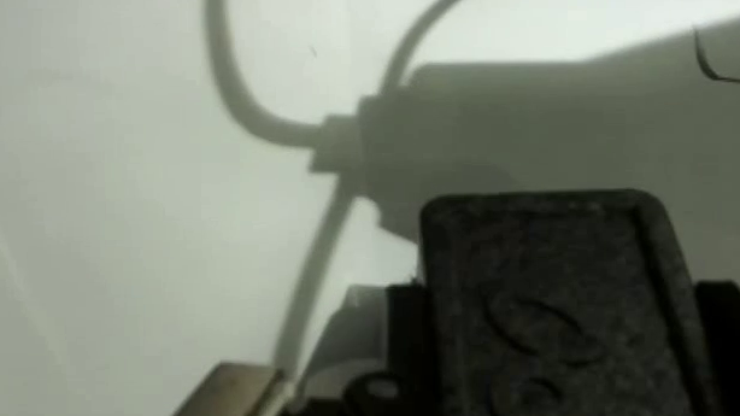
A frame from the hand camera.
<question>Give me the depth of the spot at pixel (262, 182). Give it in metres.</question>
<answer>0.247 m</answer>
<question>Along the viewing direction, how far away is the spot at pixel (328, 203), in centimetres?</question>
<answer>24.0 cm</answer>
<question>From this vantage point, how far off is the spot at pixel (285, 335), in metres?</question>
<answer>0.212 m</answer>
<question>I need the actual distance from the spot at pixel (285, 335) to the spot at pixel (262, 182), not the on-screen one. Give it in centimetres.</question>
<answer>5.2 cm</answer>
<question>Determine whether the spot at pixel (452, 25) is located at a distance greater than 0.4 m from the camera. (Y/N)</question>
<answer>N</answer>
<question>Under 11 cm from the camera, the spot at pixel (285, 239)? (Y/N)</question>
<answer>N</answer>
